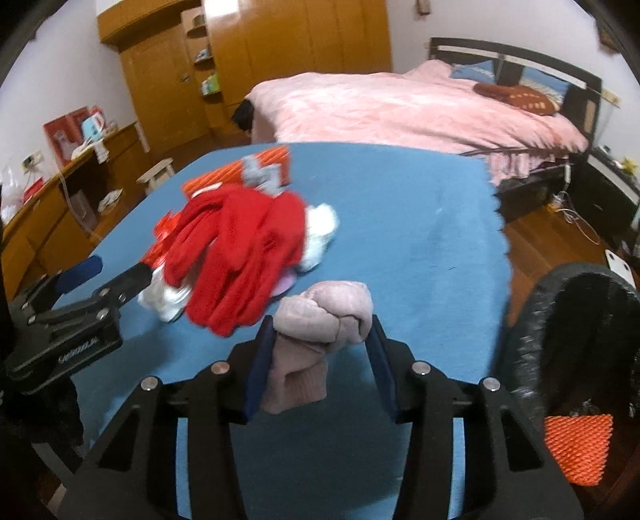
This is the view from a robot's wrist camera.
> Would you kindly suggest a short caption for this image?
Robot gripper sorting fabric items in a bedroom
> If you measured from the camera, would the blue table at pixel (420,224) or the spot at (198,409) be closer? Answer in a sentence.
The spot at (198,409) sits closer.
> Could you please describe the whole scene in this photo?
A black robotic gripper holds a pale pink, bundled fabric item over a blue-covered surface, where a pile of red, white and orange items lies. Another black gripper is visible on the left, and a bin lined with a black bag stands on the right with an orange textured item inside. Behind them is a bedroom with a pink-covered bed, wooden furniture and a wooden floor.
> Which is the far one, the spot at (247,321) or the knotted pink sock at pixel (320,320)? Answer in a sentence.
The spot at (247,321) is further away.
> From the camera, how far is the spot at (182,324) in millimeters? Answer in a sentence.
It's 182 millimeters away.
